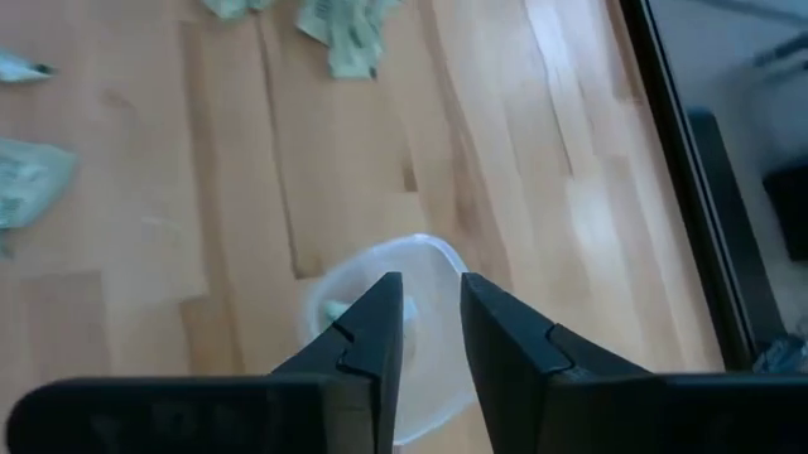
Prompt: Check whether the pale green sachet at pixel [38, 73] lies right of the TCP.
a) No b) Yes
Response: a)

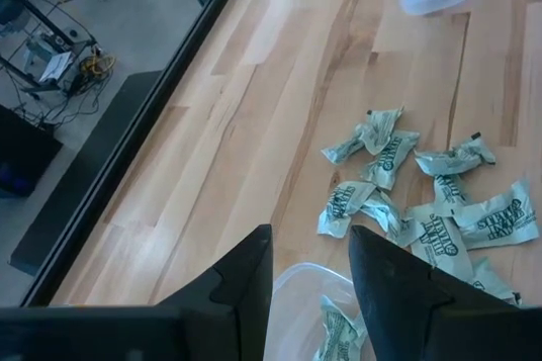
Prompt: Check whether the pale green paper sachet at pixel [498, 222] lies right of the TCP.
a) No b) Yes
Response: b)

